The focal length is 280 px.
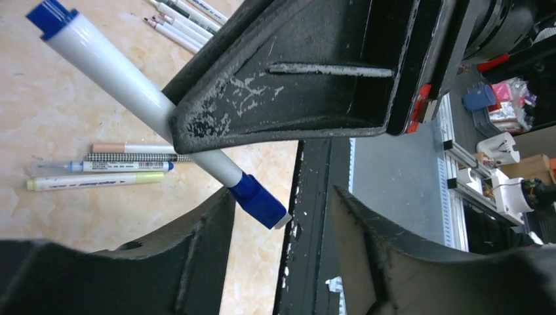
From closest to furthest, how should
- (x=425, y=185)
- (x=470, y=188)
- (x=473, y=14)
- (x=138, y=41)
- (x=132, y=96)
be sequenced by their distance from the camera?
(x=132, y=96) < (x=473, y=14) < (x=138, y=41) < (x=425, y=185) < (x=470, y=188)

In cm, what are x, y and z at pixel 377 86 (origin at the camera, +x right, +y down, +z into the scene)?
(3.6, -2.7, 10.7)

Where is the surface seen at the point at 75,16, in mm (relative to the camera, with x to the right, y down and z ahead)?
(-45, -30, 60)

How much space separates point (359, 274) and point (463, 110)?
4.767m

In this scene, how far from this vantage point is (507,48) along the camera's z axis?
0.160 meters

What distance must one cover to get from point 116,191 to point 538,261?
35.2 cm

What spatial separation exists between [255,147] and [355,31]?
13.68 inches

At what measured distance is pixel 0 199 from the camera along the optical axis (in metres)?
0.255

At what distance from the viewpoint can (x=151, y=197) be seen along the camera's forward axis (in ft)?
1.087

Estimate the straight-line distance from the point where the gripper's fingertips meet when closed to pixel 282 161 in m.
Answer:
0.317

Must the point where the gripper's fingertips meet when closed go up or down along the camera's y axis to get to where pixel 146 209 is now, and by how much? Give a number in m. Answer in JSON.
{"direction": "down", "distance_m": 0.040}

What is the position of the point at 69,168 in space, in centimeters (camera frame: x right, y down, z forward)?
(-21.6, 1.2, 28.4)

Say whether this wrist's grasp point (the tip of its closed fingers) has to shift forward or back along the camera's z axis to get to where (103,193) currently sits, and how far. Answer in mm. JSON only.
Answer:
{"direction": "forward", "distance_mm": 154}

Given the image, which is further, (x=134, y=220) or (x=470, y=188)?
(x=470, y=188)

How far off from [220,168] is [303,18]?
0.055m

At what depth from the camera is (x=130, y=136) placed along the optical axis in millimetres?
336

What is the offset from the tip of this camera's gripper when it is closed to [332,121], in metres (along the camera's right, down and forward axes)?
(0.019, -0.033, -0.039)

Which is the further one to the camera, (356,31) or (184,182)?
(184,182)

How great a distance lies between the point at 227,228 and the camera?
0.122 m

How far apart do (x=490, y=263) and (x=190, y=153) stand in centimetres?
7.2

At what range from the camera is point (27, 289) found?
0.106ft

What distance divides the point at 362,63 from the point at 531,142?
5.198 m

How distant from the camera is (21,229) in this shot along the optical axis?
25.8 cm

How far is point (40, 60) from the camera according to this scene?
0.302 meters

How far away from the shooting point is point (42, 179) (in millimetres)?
268

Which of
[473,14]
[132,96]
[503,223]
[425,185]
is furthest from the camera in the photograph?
[503,223]
